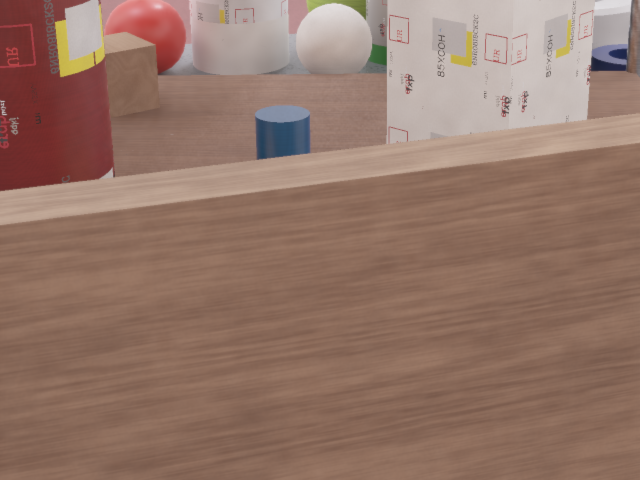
### Please estimate how far the spot at pixel (381, 57) lies from the spot at pixel (323, 51). Give it in inches. Return JSON.
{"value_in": 3}

### need distance the ball at (333, 40) to the spot at pixel (631, 191)
Give it in inches. Return JSON.
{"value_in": 25}

### How far back from the lens is the ball at (333, 40)? Give it in inches. Return JSON.
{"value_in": 37}

### Determine whether the spot at pixel (631, 191) is positioned at a distance of less than 8 in from the camera. Return JSON.
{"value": false}

### Tell me how far into the scene the spot at pixel (381, 57) sits, measured from the camera. Give it in inches. Return JSON.
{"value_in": 40}

### Out of the spot at pixel (166, 128) and the spot at pixel (97, 148), which is closer in? Return JSON.
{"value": "spot at pixel (97, 148)"}

### Measure the spot at pixel (166, 128) to the spot at pixel (390, 97), straight line. Give it in inches. Return JSON.
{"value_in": 9}

